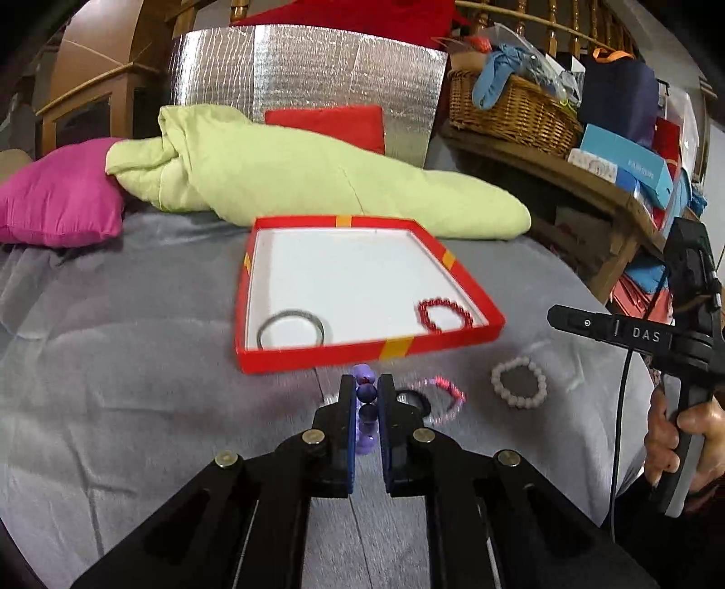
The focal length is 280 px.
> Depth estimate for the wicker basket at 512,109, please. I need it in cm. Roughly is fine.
Roughly 55 centimeters.
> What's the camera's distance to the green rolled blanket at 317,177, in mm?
It's roughly 398 millimeters from the lens.
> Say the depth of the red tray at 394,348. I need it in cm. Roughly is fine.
Around 24 centimeters.
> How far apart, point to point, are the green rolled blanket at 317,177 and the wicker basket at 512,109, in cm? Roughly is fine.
The distance is about 64 centimeters.
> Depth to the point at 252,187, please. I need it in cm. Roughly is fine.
Estimated at 37 centimeters.
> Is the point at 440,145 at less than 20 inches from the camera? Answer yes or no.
no
